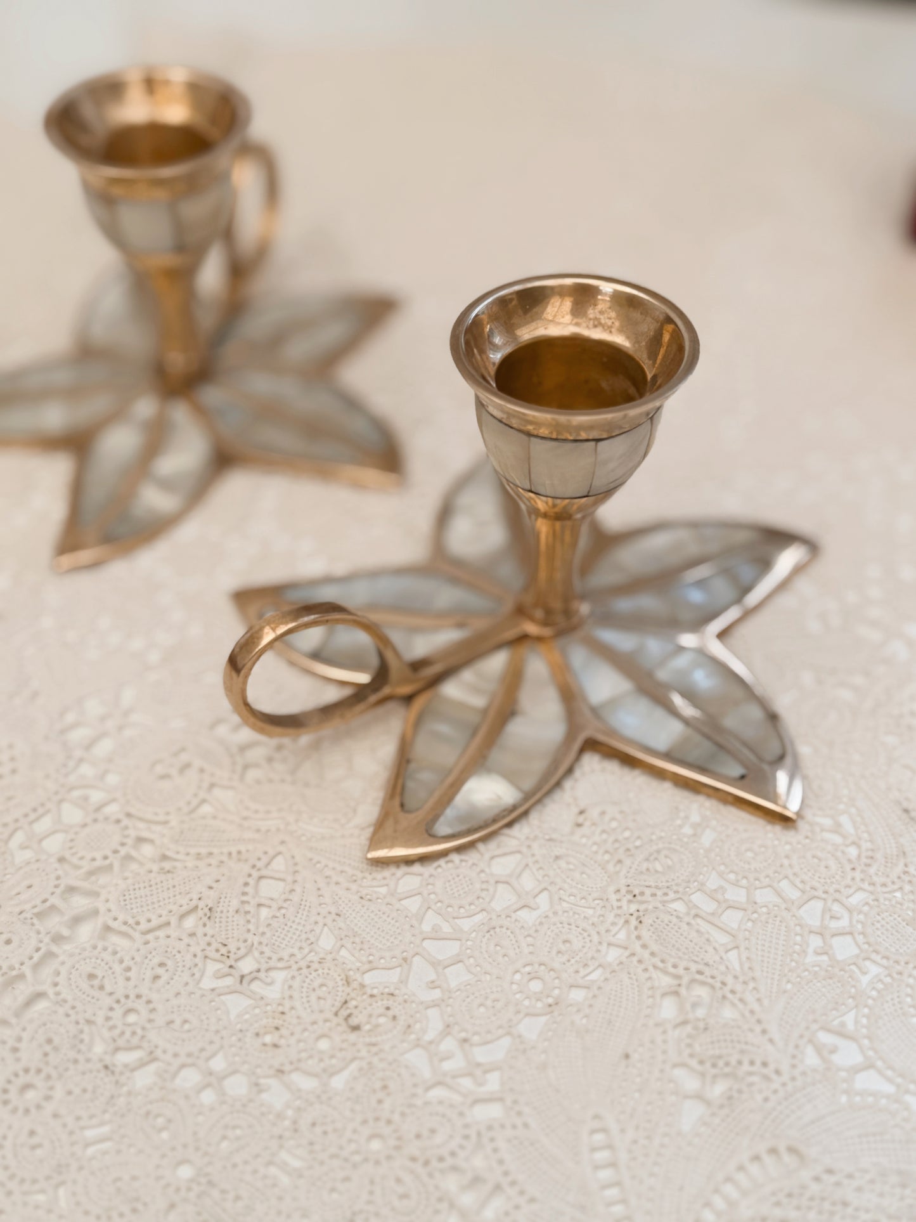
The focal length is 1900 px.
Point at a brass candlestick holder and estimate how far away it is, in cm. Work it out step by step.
Position in the image: (548, 589)
Endpoints: (449, 848), (645, 291)
Size in the image = √((645 − 449)² + (848 − 291)²) = 590 px
Physical size ≈ 10.0 cm
Distance = focal length × physical size / size in the image = 1900 × 10.0 / 590 = 32.2 cm
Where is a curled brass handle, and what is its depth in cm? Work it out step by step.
Position in the image: (325, 713)
Endpoints: (222, 678), (403, 661)
Size in the image = √((403 − 222)² + (678 − 661)²) = 182 px
Physical size ≈ 2.9 cm
Distance = focal length × physical size / size in the image = 1900 × 2.9 / 182 = 30.3 cm
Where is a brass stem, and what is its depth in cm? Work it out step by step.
Position in the image: (176, 320)
Endpoints: (168, 260), (184, 385)
Size in the image = √((184 − 168)² + (385 − 260)²) = 126 px
Physical size ≈ 2.5 cm
Distance = focal length × physical size / size in the image = 1900 × 2.5 / 126 = 37.7 cm
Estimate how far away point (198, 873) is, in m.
0.310
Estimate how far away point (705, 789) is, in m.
0.317
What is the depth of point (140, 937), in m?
0.303
